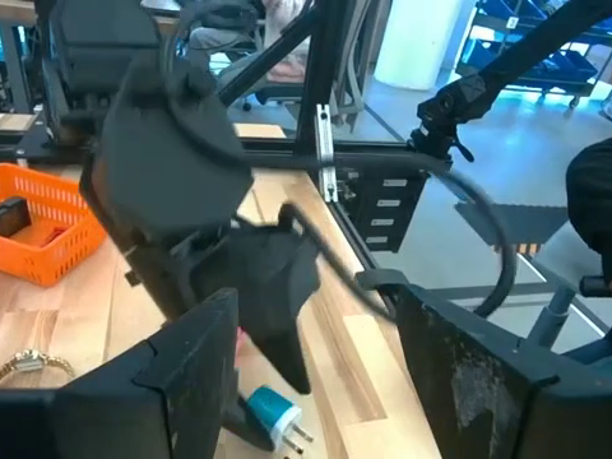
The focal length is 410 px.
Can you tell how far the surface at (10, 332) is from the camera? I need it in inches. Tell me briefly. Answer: In this image, the depth of the surface at (10, 332) is roughly 13.2 in.
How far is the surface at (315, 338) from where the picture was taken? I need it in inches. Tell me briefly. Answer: The surface at (315, 338) lies at roughly 15.3 in from the camera.
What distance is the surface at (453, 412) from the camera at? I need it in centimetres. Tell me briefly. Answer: Looking through the camera, the surface at (453, 412) is about 8.0 cm away.
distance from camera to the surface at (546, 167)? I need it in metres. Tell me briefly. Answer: From the lens, the surface at (546, 167) is about 3.345 m away.
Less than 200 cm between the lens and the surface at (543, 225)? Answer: No
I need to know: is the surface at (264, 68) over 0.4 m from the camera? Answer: Yes
